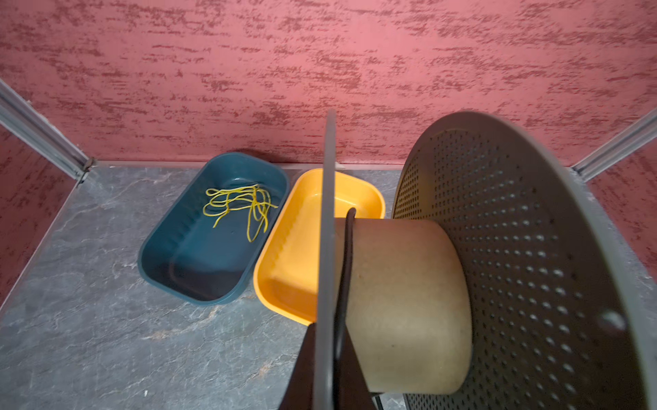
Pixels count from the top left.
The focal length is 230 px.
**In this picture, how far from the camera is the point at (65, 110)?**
41.6 centimeters.

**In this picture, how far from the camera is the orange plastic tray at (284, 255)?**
41.1 centimeters.

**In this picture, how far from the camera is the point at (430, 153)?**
13.6 centimeters.

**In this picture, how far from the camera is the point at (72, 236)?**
41.1 centimeters.

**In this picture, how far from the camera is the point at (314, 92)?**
39.6 centimeters.

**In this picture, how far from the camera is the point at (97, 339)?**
33.7 centimeters.

